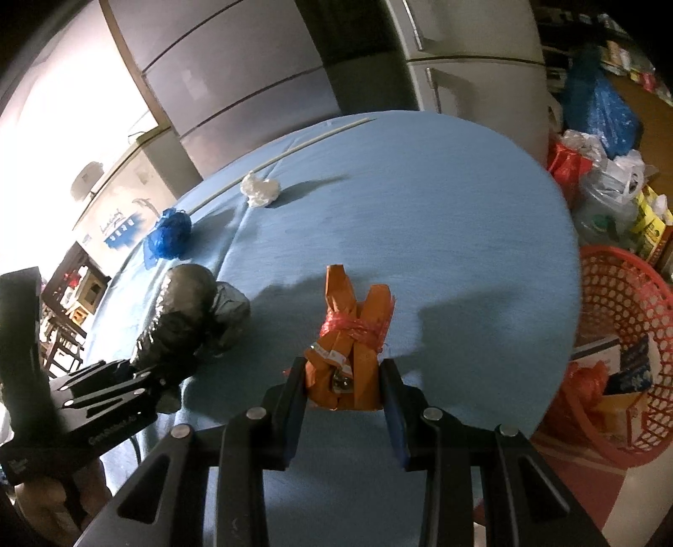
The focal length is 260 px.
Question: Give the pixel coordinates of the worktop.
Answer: <420, 236>

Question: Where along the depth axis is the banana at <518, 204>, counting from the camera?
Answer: No banana in view.

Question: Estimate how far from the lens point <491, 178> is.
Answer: 227 millimeters.

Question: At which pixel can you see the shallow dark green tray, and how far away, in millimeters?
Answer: Can't see any shallow dark green tray.

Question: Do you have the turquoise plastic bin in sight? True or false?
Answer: False.

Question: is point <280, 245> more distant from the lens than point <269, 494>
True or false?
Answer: True.

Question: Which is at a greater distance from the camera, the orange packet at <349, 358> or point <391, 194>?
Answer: Point <391, 194>.

